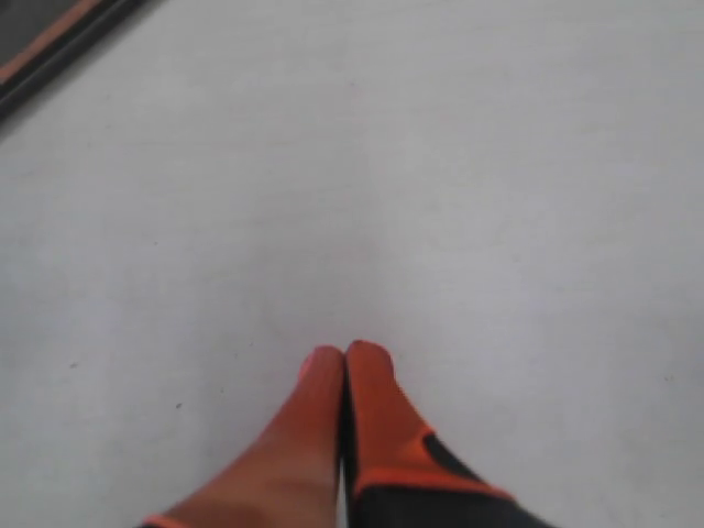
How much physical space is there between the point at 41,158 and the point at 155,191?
6.0 cm

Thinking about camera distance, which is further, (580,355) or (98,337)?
(98,337)

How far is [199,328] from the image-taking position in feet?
0.759

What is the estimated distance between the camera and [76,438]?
23.1 cm

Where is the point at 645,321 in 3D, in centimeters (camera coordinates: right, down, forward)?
(11.1, 3.1, 20.7)

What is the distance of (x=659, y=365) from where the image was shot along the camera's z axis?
204mm

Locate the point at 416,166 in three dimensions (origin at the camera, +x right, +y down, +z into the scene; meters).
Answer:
(0.028, -0.032, 0.230)

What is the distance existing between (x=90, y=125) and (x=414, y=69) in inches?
5.96

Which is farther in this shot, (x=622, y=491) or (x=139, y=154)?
(x=139, y=154)

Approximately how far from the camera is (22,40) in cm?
26.5

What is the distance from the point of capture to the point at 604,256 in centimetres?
21.3

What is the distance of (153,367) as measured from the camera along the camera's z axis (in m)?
0.231

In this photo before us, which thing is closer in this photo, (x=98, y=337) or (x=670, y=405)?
(x=670, y=405)

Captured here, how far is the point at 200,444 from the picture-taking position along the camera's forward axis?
0.223 meters

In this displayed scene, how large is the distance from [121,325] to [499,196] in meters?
0.170

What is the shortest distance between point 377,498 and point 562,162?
0.617ft

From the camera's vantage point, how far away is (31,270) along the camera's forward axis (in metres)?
0.247

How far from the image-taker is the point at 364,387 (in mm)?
95

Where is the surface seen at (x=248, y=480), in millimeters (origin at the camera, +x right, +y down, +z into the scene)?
(-13, 30, 68)

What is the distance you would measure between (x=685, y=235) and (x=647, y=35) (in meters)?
0.084

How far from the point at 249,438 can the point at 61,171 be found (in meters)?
0.149
